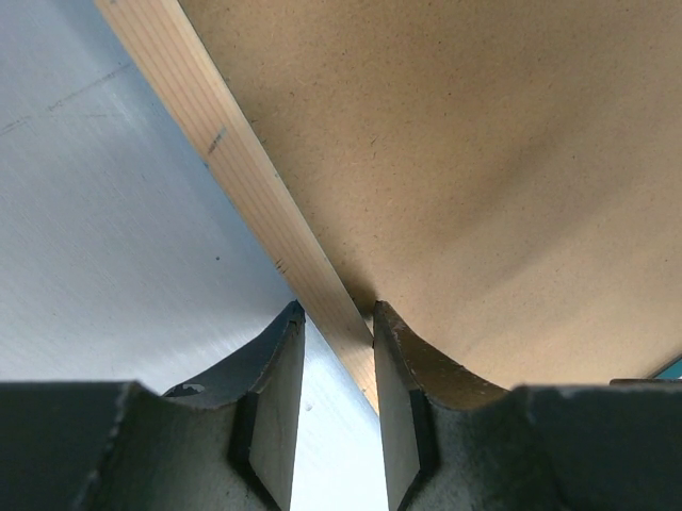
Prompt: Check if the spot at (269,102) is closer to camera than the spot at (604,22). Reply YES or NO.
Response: YES

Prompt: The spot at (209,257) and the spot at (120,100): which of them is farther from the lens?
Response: the spot at (209,257)

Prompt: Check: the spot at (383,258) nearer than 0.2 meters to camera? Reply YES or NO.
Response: YES

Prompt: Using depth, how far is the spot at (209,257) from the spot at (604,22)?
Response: ~0.145 meters

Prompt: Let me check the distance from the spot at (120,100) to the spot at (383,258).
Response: ~0.087 meters

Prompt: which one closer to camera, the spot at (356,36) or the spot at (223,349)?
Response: the spot at (356,36)

